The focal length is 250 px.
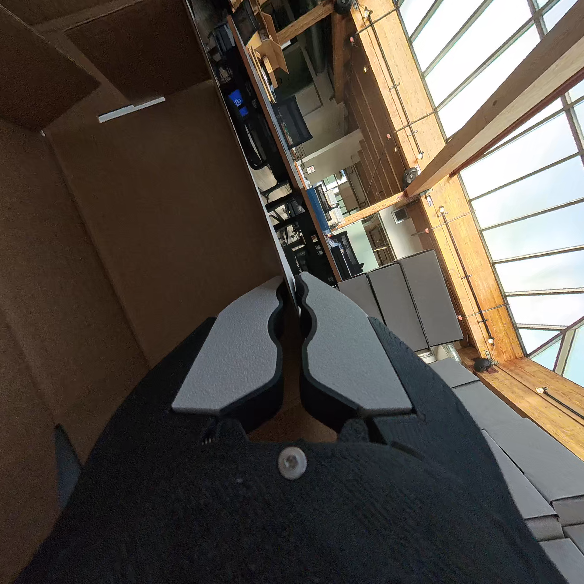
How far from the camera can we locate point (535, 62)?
2026 millimetres

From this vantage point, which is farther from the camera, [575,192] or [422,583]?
[575,192]

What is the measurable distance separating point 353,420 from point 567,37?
3183mm

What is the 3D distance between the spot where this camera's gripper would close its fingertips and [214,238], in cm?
5.1

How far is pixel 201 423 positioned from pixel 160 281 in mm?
107

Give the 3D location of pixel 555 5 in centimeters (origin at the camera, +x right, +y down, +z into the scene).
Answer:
(405.6, -440.6, 376.6)

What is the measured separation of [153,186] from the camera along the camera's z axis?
5.48 inches

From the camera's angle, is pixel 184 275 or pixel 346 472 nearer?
pixel 346 472

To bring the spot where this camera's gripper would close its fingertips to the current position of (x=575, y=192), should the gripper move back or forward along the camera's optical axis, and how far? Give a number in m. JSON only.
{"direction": "forward", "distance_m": 4.164}

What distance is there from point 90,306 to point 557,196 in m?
6.915

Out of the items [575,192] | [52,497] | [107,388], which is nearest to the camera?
[52,497]

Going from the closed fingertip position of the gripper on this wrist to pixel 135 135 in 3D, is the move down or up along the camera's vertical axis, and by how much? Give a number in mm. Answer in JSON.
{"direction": "up", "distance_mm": 79}

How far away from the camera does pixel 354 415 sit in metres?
0.063

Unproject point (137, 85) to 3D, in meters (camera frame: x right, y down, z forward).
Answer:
(-0.081, -0.109, 0.129)

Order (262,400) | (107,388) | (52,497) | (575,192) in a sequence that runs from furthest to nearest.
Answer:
(575,192) → (107,388) → (52,497) → (262,400)

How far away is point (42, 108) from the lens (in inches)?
4.79

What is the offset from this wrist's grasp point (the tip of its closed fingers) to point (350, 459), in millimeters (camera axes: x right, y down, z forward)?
(12, 42, -94)

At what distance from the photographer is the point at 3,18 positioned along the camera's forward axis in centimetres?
9.1

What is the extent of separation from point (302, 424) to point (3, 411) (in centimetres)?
12.8

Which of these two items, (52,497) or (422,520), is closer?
(422,520)

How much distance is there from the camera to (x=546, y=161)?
4514 millimetres

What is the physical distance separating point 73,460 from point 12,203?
11.7 cm

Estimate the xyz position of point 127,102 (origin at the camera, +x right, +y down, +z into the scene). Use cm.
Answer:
(-9.3, -10.7, 13.8)

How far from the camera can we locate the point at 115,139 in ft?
0.448

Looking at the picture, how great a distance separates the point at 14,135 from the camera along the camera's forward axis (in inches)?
4.81

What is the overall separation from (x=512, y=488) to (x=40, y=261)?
0.413 metres

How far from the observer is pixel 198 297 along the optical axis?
0.145 meters
